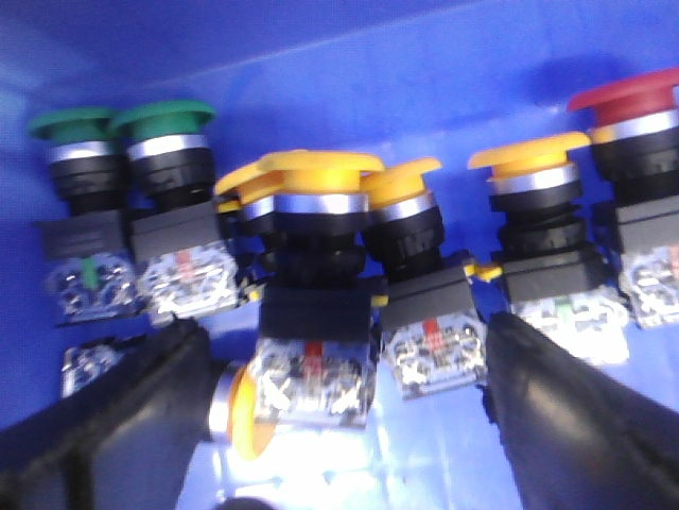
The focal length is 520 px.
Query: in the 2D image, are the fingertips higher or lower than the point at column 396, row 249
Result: Lower
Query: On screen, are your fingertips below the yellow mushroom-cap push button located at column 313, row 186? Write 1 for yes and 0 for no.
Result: 1
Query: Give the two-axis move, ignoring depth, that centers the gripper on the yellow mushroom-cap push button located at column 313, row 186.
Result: Left 0.3 in / up 1.3 in
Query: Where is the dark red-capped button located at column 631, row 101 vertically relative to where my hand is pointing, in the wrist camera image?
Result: Up 2.1 in
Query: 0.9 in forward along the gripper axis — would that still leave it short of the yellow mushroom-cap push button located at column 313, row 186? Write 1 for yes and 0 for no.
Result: 1
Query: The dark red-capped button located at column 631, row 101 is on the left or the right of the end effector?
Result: Right
